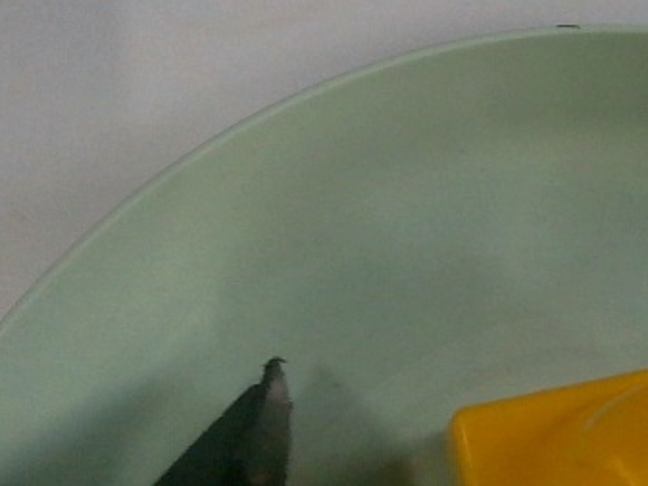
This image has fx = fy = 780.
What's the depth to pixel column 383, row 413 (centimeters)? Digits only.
10.6
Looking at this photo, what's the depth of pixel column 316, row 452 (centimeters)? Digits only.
10.5
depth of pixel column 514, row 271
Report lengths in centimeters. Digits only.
10.9
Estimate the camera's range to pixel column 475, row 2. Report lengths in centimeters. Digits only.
13.0
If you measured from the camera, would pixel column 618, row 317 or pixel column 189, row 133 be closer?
pixel column 618, row 317
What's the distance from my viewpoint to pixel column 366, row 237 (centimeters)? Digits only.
11.2
